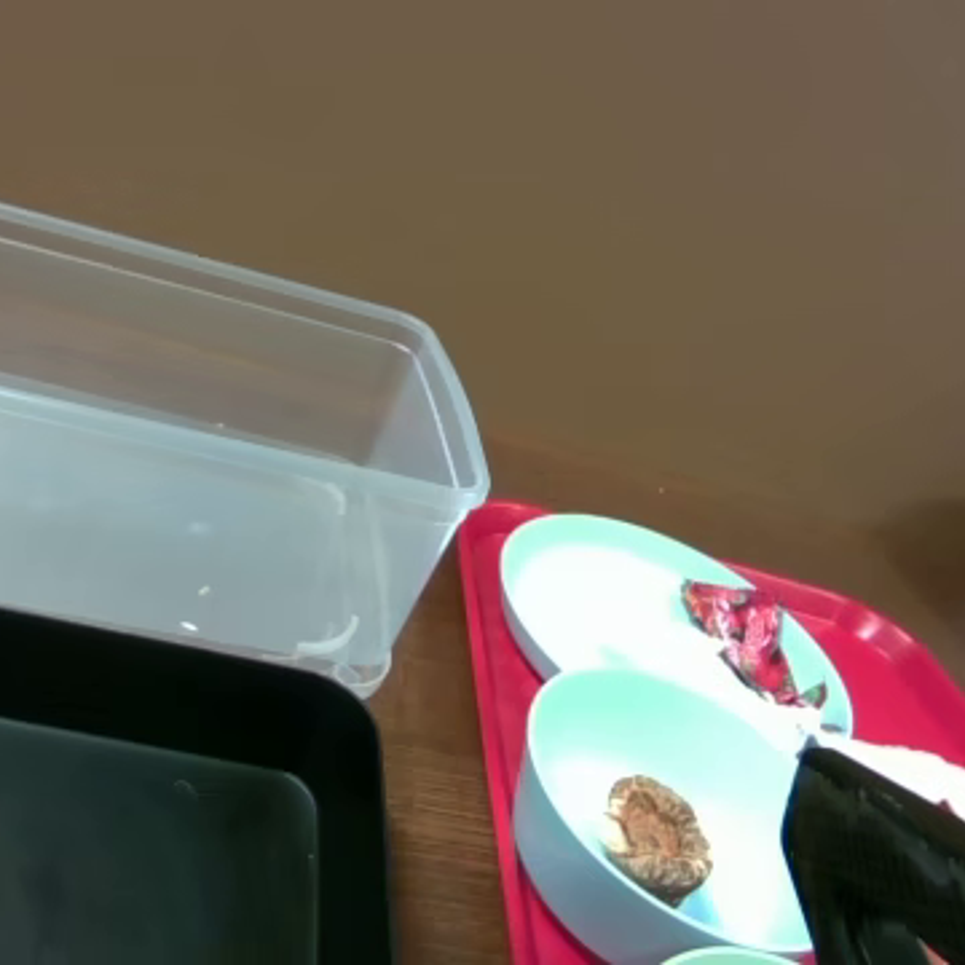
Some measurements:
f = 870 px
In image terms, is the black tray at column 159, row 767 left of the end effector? Yes
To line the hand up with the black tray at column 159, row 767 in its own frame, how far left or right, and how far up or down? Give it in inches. 2.8 inches to the left, 5.7 inches down
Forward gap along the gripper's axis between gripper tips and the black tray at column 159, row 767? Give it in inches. 6.0 inches
